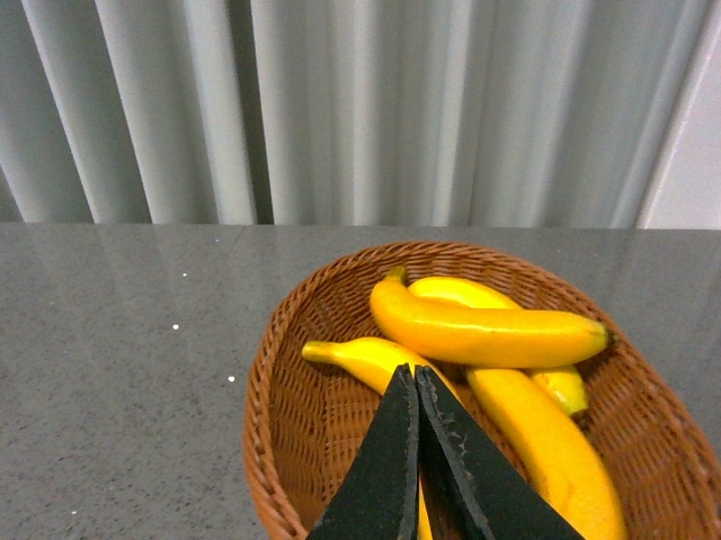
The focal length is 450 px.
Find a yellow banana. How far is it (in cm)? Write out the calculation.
Location: (442, 331)
Endpoints: (370, 300), (587, 358)
Apparent size = √((587 − 370)² + (358 − 300)²) = 225 px
Real size ≈ 16.6 cm
Distance = focal length × real size / apparent size = 450 × 16.6 / 225 = 33.2 cm
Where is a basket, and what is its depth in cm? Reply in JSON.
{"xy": [309, 413], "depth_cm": 31.5}
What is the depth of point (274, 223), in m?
0.65
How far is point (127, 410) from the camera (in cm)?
34.3
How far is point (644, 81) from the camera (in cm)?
55.4
